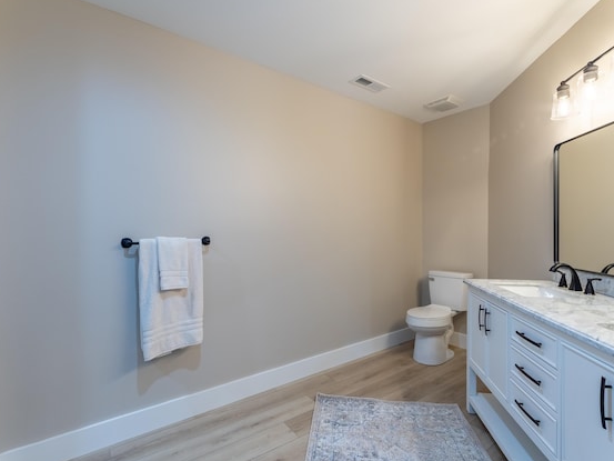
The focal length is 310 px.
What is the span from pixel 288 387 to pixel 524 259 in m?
2.04

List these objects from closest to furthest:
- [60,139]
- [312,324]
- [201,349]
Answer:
1. [60,139]
2. [201,349]
3. [312,324]

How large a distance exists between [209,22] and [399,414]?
2652 mm

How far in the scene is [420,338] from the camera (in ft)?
8.97

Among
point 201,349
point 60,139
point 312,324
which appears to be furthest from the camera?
point 312,324

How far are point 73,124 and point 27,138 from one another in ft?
0.67

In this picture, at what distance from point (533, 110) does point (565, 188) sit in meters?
0.65

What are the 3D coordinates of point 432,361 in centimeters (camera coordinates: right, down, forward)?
(111, 115, 267)

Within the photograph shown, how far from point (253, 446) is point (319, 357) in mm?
977

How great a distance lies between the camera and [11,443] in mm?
1473

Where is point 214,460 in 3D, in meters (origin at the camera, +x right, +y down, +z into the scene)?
(-0.48, 1.19, 1.60)

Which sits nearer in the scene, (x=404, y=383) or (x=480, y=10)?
(x=480, y=10)

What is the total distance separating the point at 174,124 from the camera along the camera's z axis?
6.21 feet

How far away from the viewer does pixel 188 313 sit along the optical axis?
6.17 feet

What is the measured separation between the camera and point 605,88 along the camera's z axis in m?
1.58

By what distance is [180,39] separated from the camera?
1.90 m

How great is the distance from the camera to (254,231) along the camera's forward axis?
7.33 feet

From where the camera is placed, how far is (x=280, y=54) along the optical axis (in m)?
2.11

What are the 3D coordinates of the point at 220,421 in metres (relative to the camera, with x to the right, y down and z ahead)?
(-0.54, 1.19, 1.91)

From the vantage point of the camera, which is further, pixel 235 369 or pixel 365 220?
pixel 365 220

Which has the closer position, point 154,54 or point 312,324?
point 154,54

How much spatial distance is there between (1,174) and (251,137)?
133cm

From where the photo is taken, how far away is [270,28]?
1.83 meters
